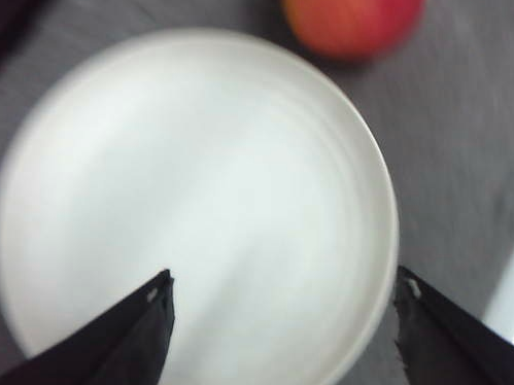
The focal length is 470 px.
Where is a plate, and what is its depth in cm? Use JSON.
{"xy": [199, 153], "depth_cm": 27.5}
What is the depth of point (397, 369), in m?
0.25
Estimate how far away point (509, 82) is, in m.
0.29
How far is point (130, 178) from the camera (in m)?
0.27
